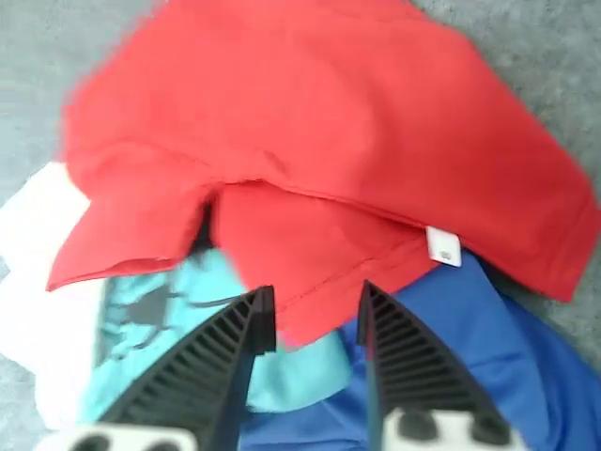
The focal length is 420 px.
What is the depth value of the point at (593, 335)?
20.9cm.
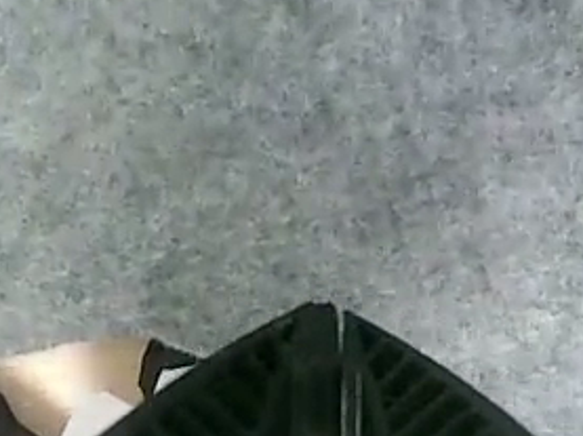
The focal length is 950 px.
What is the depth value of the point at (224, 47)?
17.3cm.
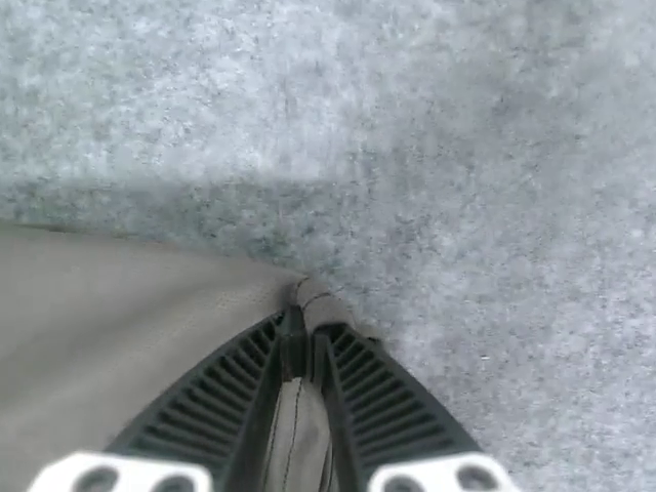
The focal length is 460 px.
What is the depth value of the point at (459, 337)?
19.2cm.
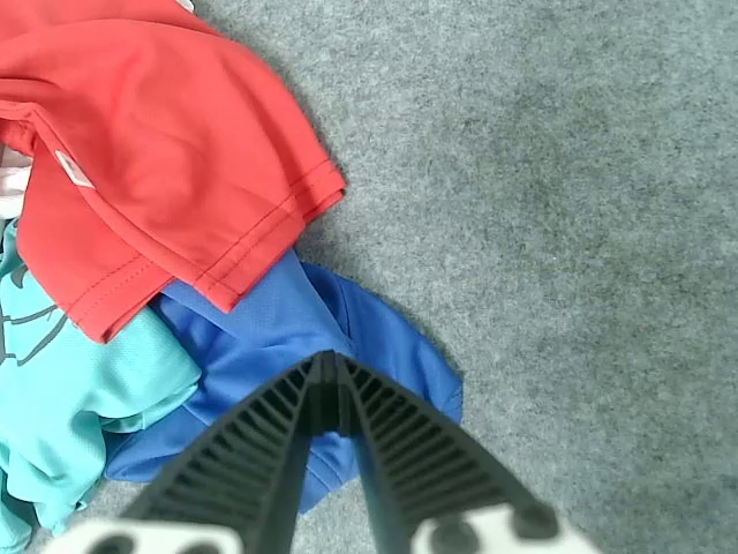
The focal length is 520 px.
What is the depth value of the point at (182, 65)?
24.8cm.
